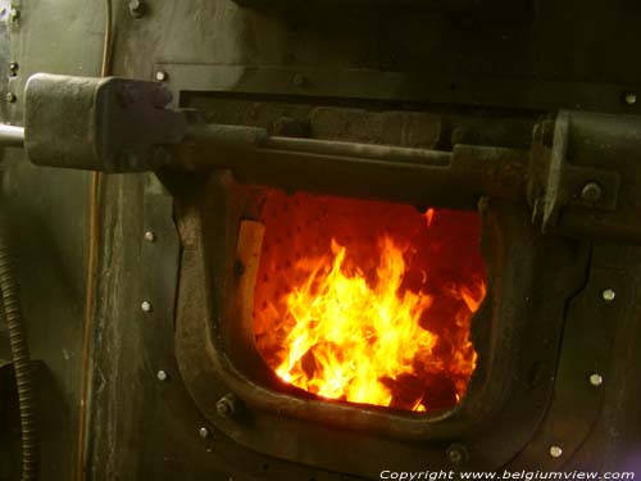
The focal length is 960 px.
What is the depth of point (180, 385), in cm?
155.9
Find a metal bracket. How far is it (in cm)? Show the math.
Position in the image: (99, 123)
Endpoints: (24, 117), (185, 131)
Size in the image = sqrt((185 - 24)**2 + (131 - 117)**2) = 162 px
Real size ~ 21.9 cm
Distance from the camera = focal length * real size / size in the image = 960 * 21.9 / 162 = 129.8 cm
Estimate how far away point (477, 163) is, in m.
1.273
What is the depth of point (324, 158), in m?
1.345
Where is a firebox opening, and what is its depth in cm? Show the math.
Position in the image: (368, 300)
Endpoints: (260, 249), (476, 354)
Size in the image = sqrt((476 - 260)**2 + (354 - 249)**2) = 240 px
Real size ~ 43.4 cm
Distance from the camera = focal length * real size / size in the image = 960 * 43.4 / 240 = 173.6 cm
